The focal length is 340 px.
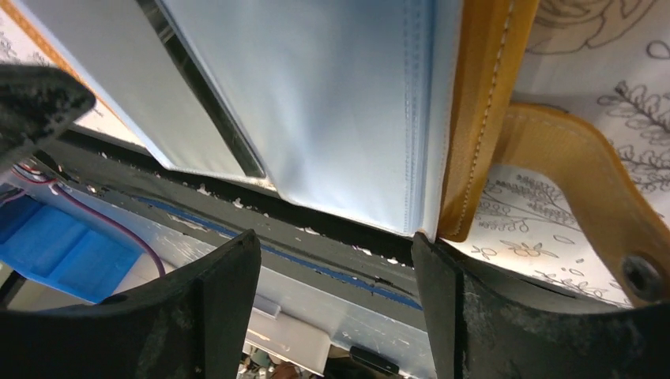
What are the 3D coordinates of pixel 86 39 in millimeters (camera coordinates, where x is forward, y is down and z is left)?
(111, -50, 83)

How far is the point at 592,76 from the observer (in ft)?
0.221

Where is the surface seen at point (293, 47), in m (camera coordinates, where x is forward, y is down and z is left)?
(0.077, -0.033, 0.010)

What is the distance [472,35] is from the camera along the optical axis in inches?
2.41

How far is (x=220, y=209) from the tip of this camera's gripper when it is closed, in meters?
0.122

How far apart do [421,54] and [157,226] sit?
0.365 metres

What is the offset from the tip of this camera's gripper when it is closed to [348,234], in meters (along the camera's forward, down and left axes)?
(0.042, 0.004, -0.006)

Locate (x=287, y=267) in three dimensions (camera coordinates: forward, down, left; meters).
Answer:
(0.283, 0.061, 0.042)

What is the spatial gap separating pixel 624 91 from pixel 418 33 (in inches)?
1.72

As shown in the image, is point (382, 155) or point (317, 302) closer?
point (382, 155)

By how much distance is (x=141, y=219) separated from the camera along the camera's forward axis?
0.371 meters

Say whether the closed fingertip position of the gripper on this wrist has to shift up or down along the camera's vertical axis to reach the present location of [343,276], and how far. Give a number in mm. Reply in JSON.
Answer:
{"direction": "down", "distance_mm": 42}

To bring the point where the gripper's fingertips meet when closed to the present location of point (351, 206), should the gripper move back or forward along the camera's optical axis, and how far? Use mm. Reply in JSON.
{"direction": "back", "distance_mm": 22}

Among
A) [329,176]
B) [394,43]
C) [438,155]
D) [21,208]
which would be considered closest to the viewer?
[394,43]

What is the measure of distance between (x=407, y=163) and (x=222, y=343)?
0.075 m

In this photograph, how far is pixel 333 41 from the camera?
7.1cm

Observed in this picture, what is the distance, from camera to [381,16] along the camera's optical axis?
0.062m

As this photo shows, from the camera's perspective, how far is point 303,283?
1.011 feet

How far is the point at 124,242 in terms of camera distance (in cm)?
62.8

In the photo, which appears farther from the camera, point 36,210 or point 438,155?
point 36,210

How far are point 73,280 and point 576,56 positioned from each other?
30.43 inches

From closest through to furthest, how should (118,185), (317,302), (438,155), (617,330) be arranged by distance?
(617,330) → (438,155) → (118,185) → (317,302)

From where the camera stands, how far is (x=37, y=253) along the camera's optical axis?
0.592 metres

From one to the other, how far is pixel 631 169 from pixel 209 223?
262 millimetres

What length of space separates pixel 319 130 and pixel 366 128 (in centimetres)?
1.6

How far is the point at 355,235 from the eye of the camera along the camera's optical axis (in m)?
0.189

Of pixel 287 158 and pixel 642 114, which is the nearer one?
pixel 642 114
